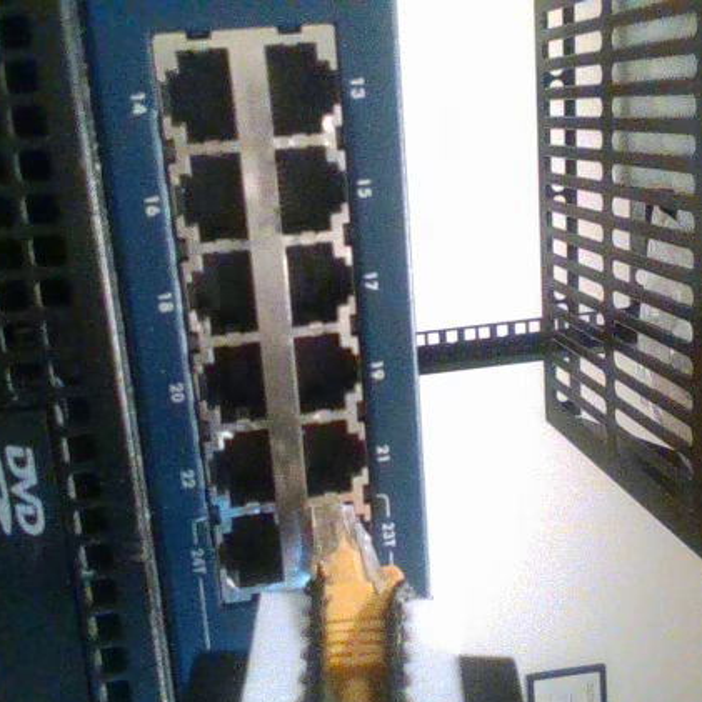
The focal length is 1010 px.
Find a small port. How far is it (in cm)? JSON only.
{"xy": [325, 362], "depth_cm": 15.9}
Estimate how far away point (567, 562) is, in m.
2.87
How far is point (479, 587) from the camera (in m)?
2.88
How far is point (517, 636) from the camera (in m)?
2.92
